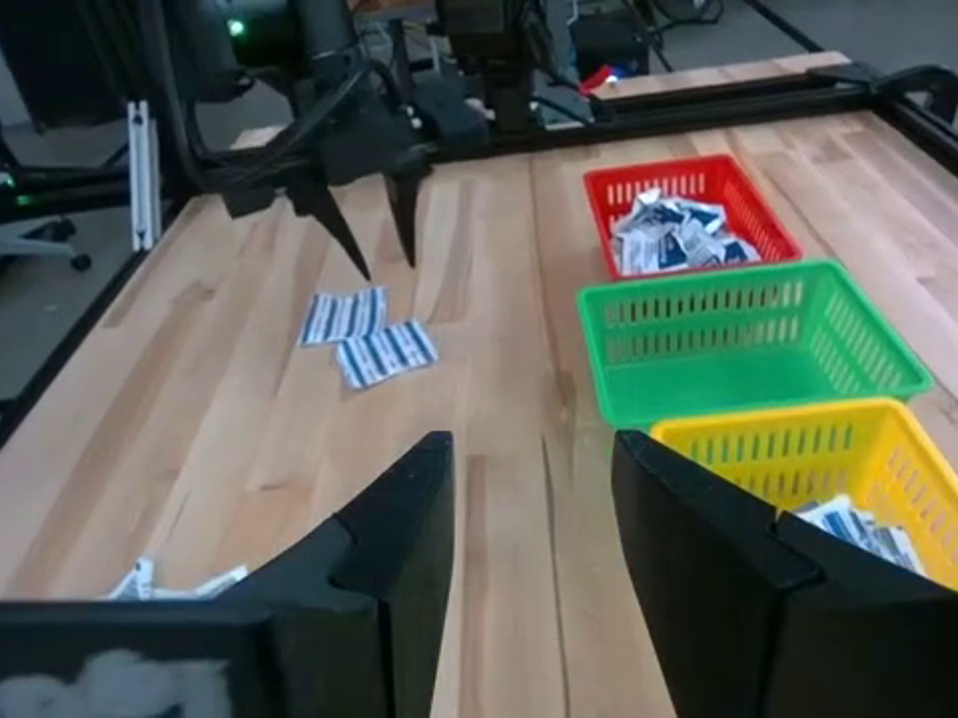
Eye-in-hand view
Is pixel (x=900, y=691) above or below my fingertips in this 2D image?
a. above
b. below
b
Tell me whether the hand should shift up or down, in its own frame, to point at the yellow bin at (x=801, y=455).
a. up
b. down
b
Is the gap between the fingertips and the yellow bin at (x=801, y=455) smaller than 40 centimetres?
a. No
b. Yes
b
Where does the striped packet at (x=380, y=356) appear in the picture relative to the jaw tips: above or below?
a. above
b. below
a
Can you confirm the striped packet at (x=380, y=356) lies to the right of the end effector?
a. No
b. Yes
a
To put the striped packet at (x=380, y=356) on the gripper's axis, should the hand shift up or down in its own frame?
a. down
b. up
a
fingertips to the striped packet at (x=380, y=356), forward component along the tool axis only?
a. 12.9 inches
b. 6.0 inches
a
